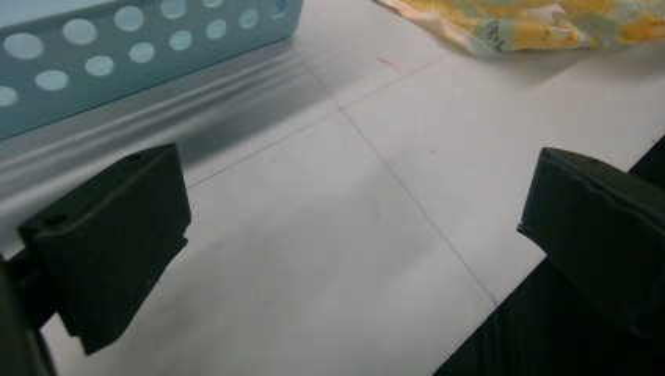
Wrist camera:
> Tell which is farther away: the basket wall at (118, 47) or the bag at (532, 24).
the bag
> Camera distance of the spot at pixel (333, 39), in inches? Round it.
7 inches
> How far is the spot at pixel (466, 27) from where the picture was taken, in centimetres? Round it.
19 centimetres
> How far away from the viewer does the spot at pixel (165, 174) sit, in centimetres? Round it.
7 centimetres
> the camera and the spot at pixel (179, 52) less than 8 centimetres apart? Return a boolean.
false
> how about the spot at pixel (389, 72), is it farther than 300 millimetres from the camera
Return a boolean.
false
